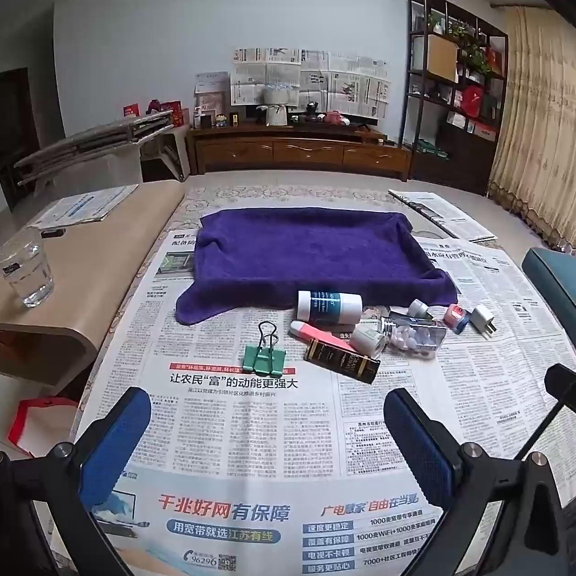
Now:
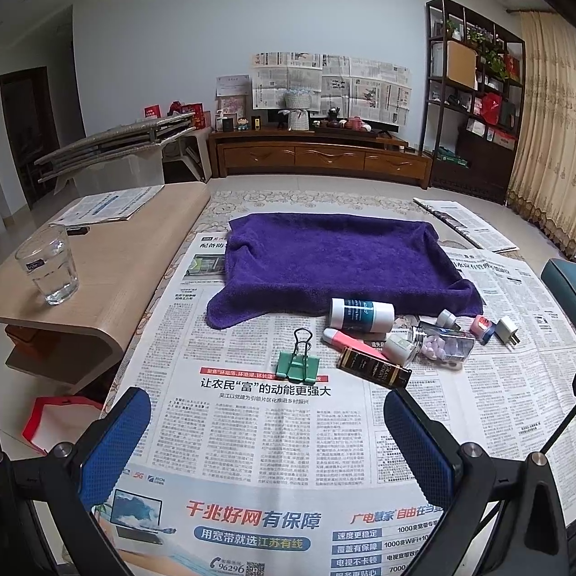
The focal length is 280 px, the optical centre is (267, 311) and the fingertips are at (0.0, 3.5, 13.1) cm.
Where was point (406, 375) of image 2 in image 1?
[374, 366]
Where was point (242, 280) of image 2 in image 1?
[211, 276]
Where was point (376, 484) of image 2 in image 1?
[346, 476]
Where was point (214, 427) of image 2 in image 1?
[183, 421]
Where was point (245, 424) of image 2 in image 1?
[212, 418]
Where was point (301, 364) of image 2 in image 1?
[267, 357]
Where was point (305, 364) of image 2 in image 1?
[270, 357]
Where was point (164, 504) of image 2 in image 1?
[137, 498]
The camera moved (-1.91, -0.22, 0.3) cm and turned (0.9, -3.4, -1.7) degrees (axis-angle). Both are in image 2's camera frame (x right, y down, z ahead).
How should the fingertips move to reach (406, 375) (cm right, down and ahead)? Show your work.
In image 1: (374, 366)
Lens distortion: too large to triangulate
Estimated depth ≈ 25.8 cm
Right of the camera ≈ 14.3 cm
Down from the camera ≈ 6.6 cm
Offset = (right, down, depth) - fingertips = (14.3, 6.6, 25.8) - (0.0, 3.5, 13.1) = (14.3, 3.1, 12.7) cm
Would the fingertips close on that exact spot? no
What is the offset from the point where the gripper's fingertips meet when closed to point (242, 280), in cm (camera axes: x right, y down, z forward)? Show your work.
In image 1: (211, 276)
Lens distortion: too large to triangulate
Estimated depth ≈ 34.2 cm
Right of the camera = (x - centre x) × depth / focal length = (242 - 267) × 34.2 / 280 = -3.1 cm
Down from the camera = (y - centre y) × depth / focal length = (280 - 311) × 34.2 / 280 = -3.8 cm
Offset = (right, down, depth) - fingertips = (-3.1, -3.8, 34.2) - (0.0, 3.5, 13.1) = (-3.1, -7.3, 21.1) cm
Would the fingertips close on that exact spot? no
